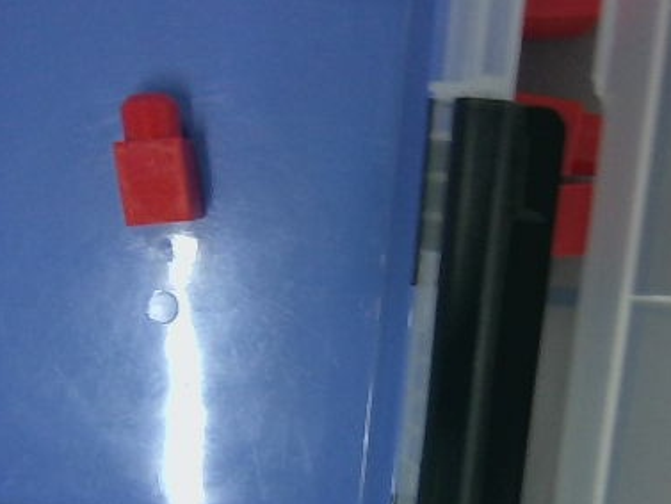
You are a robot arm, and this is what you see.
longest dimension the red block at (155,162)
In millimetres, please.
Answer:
58 mm
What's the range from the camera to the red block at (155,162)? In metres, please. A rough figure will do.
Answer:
0.37 m
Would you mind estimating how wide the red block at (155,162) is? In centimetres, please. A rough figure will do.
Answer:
3 cm
